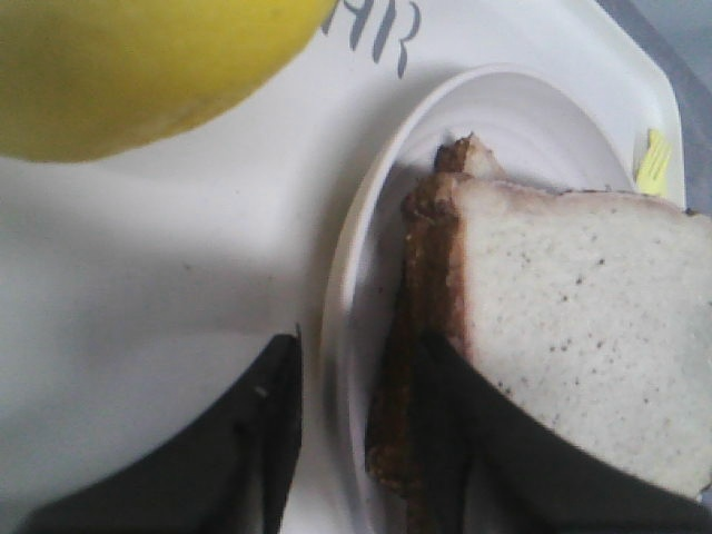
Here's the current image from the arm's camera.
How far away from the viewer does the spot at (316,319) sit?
It's roughly 6.2in from the lens.
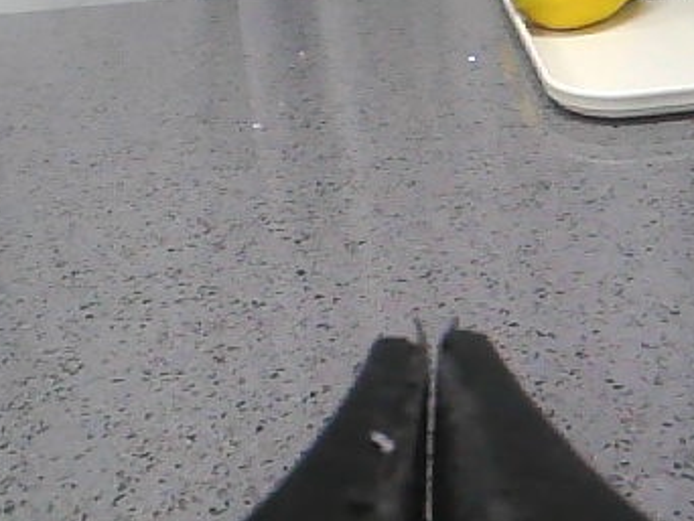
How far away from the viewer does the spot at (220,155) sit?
It's roughly 17.0in from the lens.
